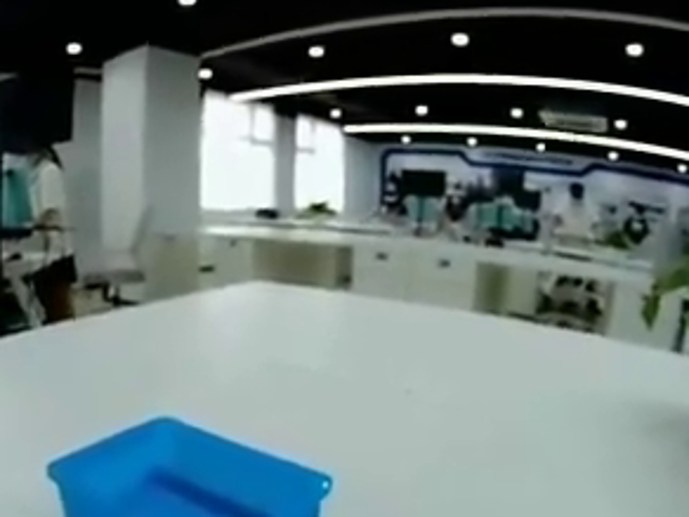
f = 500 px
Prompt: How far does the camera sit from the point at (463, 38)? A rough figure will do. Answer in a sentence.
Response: The point at (463, 38) is at a depth of 406 cm.

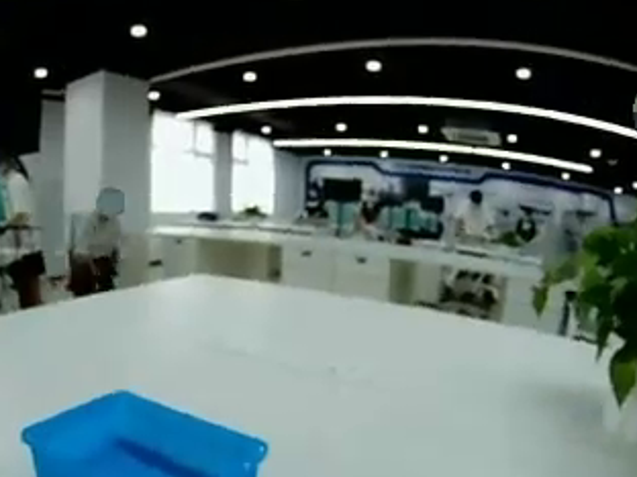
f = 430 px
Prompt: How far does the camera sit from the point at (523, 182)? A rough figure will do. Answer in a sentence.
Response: The point at (523, 182) is at a depth of 526 cm.

